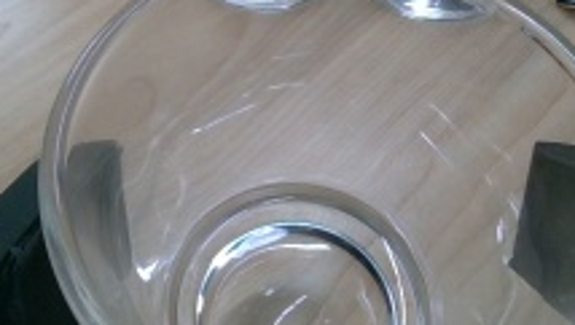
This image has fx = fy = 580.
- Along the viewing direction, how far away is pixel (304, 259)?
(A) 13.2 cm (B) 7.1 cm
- (A) 13.2 cm
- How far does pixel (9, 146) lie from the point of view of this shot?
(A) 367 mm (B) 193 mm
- (B) 193 mm
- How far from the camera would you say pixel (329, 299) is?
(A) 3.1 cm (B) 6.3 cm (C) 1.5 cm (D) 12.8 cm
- (D) 12.8 cm
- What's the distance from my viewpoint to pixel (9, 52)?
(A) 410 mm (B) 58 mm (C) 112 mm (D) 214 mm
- (D) 214 mm
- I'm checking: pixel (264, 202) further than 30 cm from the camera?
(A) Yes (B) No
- (B) No
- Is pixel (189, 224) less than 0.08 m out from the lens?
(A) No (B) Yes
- (A) No
